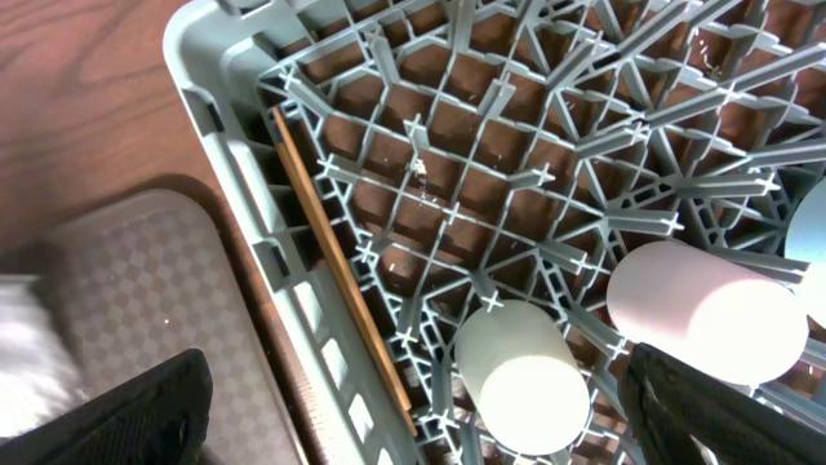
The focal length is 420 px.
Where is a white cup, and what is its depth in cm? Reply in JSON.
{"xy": [514, 359], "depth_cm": 22.1}
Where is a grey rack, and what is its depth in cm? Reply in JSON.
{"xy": [666, 176], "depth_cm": 29.9}
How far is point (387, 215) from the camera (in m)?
0.32
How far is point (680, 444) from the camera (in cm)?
8.1
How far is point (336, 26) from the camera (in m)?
0.31
